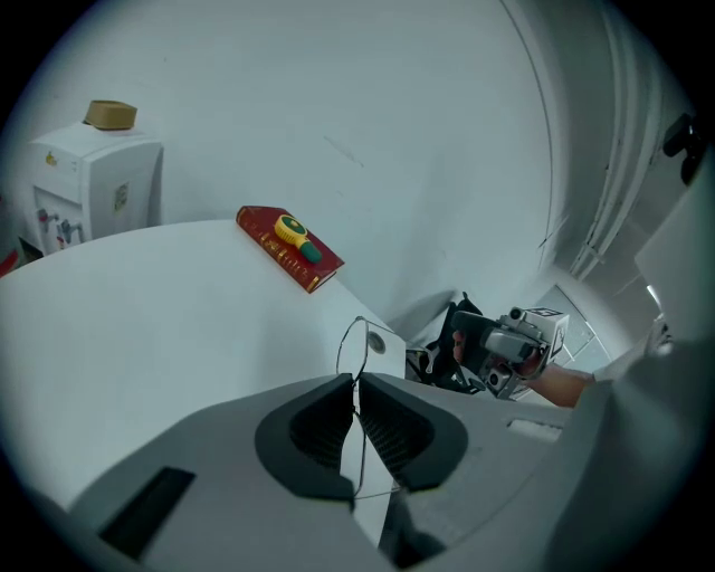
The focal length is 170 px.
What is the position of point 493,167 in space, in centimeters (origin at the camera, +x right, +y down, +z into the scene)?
(67.5, -59.7, 59.7)

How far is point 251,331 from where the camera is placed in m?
0.235

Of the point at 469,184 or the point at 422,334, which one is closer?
the point at 469,184

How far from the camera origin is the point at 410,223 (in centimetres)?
72.5

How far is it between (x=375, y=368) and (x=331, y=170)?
1.956 ft

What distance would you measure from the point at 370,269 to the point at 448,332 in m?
0.993

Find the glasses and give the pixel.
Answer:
(355, 346)

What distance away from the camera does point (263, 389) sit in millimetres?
188

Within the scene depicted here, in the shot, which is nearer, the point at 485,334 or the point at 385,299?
the point at 485,334

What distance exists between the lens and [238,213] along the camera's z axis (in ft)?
1.161

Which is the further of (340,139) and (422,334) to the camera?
(422,334)

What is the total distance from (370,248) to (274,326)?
0.585 m

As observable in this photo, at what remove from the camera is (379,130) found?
426 millimetres

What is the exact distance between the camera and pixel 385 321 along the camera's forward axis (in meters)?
1.293

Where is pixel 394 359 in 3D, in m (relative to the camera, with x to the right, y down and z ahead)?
(0.102, 0.198, 0.434)

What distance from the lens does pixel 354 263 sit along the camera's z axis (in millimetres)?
793

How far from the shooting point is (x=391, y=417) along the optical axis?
7.0cm

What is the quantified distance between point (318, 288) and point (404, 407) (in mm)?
390
